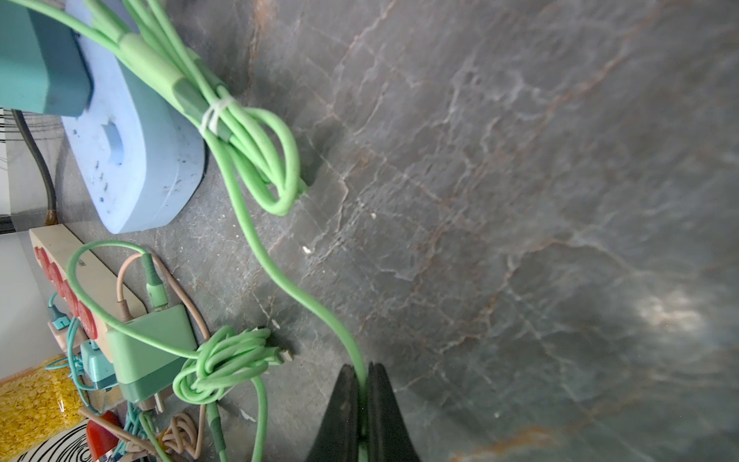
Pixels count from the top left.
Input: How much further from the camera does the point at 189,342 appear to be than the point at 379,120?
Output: 103 millimeters
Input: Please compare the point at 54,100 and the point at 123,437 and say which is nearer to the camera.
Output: The point at 54,100
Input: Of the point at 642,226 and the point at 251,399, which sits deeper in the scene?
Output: The point at 251,399
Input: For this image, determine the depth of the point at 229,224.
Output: 140 millimeters
